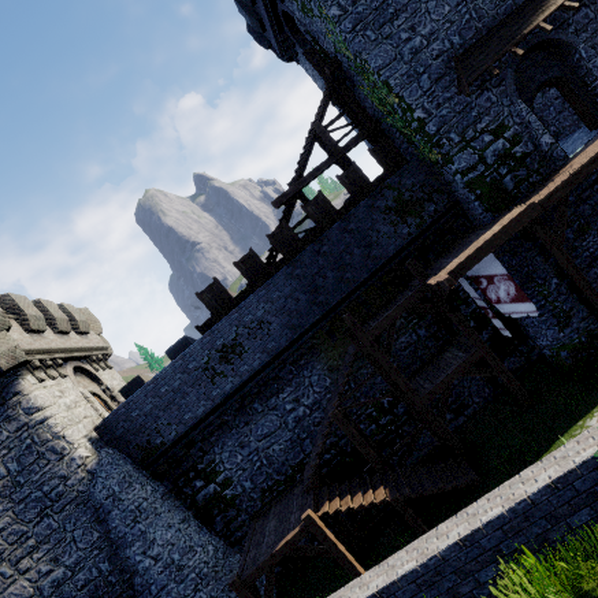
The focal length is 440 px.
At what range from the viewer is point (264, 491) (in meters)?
19.4

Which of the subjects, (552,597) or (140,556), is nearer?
(552,597)

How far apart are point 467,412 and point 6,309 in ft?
65.4

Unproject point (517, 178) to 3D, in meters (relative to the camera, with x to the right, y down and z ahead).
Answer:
(8.44, -4.62, 15.79)

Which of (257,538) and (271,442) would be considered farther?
(271,442)

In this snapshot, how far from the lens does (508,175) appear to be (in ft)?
51.9

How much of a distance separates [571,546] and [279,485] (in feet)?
51.9

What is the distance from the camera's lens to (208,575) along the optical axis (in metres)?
17.1

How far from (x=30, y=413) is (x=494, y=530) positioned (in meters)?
17.2

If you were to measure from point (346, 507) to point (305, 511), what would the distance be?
1513mm

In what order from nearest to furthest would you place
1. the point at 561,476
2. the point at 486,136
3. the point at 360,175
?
the point at 561,476 < the point at 486,136 < the point at 360,175

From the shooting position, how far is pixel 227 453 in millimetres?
19444

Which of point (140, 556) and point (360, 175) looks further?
point (360, 175)

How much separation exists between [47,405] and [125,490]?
171 inches

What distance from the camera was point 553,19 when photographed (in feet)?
49.8

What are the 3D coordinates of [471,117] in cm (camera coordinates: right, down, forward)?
(661, -693, 1582)

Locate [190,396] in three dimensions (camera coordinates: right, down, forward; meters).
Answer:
(-4.33, 4.02, 18.97)

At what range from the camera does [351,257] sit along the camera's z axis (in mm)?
18463

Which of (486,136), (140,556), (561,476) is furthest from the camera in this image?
(140,556)

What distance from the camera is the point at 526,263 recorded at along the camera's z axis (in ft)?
49.5

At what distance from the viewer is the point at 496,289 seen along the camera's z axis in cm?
1370

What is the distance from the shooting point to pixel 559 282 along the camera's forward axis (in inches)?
582

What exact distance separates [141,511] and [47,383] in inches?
250
